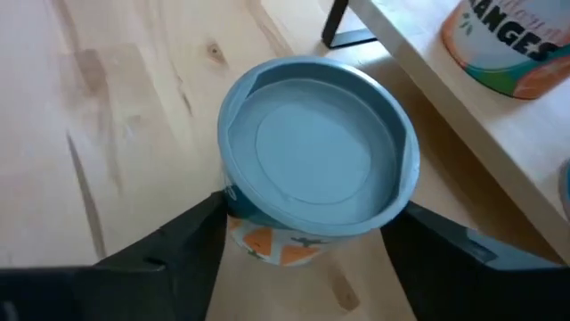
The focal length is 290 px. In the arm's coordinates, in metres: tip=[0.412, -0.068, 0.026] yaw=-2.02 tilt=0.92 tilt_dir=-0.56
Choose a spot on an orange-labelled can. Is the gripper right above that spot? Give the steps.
Orange-labelled can: pixel (316, 169)
Where the gripper would land: (310, 210)
Error right in the picture ≈ -0.004 m
Error up in the picture ≈ 0.002 m
Picture right, in the arm's axes = (cos(yaw), sin(yaw)) = (cos(-2.02), sin(-2.02)) = (-0.434, -0.901)
Picture up, in the arm's axes = (-sin(yaw), cos(yaw)) = (0.901, -0.434)
Move = error right × picture right + error up × picture up = -0.004 × (-0.434, -0.901) + 0.002 × (0.901, -0.434) = (0.004, 0.003) m
New position = tip + move = (0.412, -0.068) + (0.004, 0.003) = (0.416, -0.065) m
Length of the move = √(0.004² + 0.003²) = 0.005 m
Lined up (within 0.02 m)? 0.005 < 0.02, so yes
